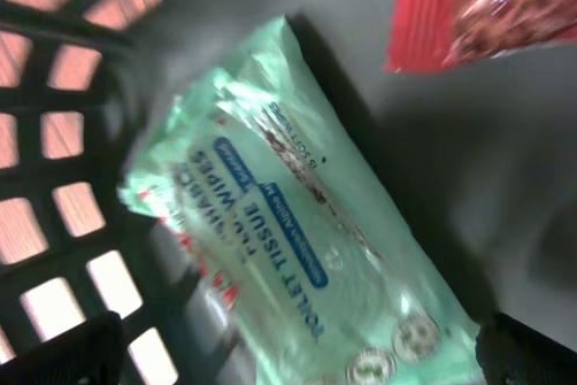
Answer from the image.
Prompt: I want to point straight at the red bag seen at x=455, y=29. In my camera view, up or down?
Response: up

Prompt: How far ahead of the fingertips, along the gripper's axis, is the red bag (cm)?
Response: 2.2

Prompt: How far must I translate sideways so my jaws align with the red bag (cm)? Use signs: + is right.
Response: 3.6

